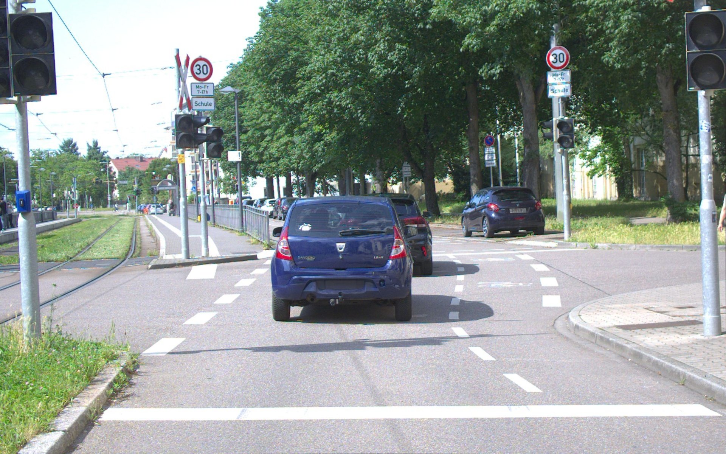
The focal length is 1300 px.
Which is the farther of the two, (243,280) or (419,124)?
(419,124)

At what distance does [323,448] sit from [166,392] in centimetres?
251

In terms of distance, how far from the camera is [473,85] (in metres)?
49.6

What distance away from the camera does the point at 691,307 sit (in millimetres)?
15192

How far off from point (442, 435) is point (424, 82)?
43.8 meters

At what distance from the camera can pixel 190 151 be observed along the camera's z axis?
1102 inches

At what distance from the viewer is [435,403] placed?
9.40 metres

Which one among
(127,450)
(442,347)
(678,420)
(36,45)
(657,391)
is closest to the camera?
(127,450)

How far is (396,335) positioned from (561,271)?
948 cm

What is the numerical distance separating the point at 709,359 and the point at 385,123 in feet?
156

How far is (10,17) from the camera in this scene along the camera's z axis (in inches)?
455

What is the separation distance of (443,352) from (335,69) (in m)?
39.7

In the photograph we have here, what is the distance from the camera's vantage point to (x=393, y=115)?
59.4 meters

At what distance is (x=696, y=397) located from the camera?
976 centimetres

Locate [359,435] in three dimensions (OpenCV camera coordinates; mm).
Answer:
(-8, 1330, 8151)

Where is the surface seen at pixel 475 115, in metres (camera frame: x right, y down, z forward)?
(4.67, -4.28, 52.42)

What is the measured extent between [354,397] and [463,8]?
85.1 ft

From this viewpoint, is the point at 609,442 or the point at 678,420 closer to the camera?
the point at 609,442

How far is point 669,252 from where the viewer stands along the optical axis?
26326 millimetres

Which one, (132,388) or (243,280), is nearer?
(132,388)

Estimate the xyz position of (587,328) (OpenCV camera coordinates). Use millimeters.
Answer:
(2499, 1166, 14309)

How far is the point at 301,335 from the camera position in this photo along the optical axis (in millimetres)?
13929

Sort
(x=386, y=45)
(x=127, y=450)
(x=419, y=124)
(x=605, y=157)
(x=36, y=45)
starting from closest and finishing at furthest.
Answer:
1. (x=127, y=450)
2. (x=36, y=45)
3. (x=386, y=45)
4. (x=419, y=124)
5. (x=605, y=157)
